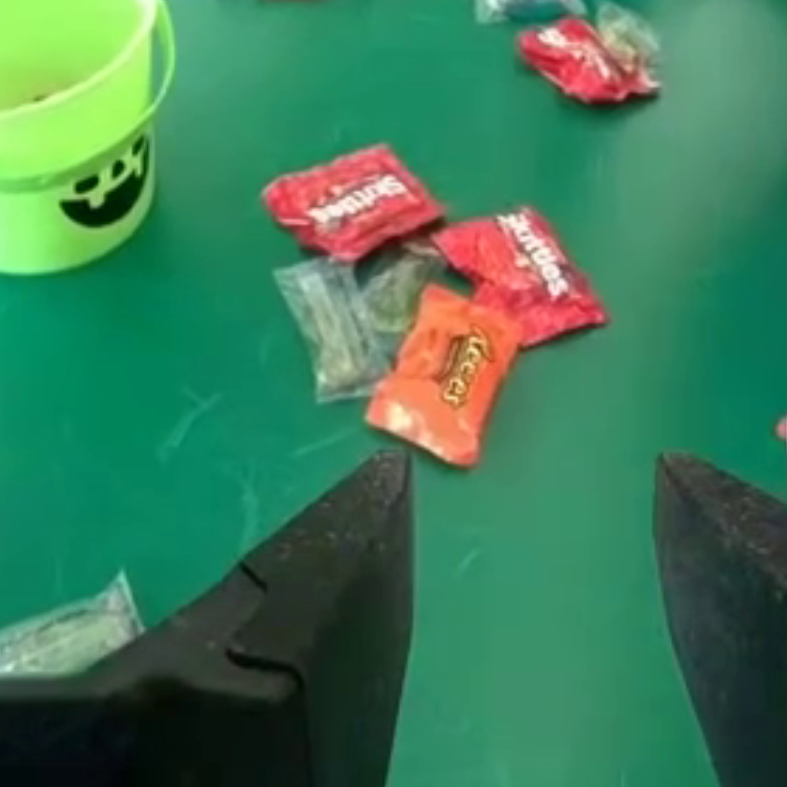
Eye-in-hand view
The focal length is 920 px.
If the gripper were lined up over the red candy packet at (349, 200) but meant to reach the pale greenish crinkly-wrapped sweet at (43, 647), which way should it shift in the image, left or right?
1. left
2. right
1
If the pale greenish crinkly-wrapped sweet were in the middle of the frame, which direction, right or left, would the camera turn to put the red candy packet at (349, 200) there instead?
1. right
2. left
1
